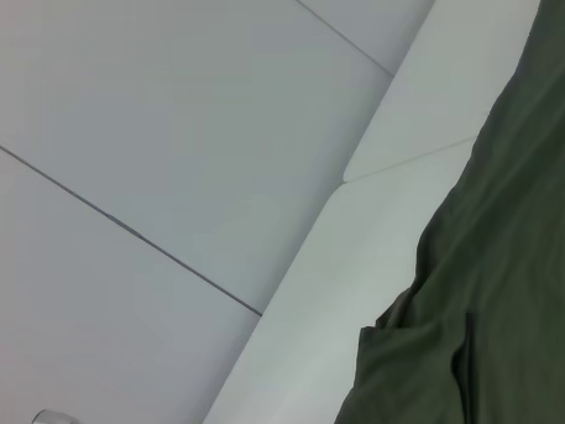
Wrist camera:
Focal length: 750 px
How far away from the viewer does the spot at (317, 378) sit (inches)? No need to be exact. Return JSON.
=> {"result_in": 28}
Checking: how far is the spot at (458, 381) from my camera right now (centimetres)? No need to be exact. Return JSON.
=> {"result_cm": 50}
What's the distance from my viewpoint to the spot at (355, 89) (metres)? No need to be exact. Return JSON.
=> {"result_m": 1.04}
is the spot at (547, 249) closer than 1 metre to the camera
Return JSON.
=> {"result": true}
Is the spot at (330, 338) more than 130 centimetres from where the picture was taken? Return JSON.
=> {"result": false}
